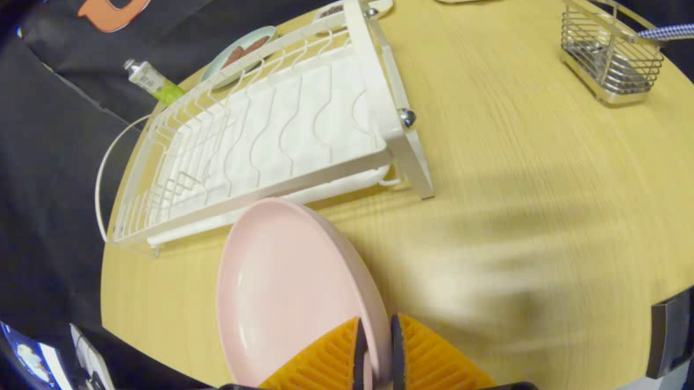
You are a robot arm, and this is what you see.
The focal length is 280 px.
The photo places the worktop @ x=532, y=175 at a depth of 7.1 inches.
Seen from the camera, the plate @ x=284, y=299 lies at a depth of 8.1 inches.
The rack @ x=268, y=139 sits 12.6 inches from the camera.
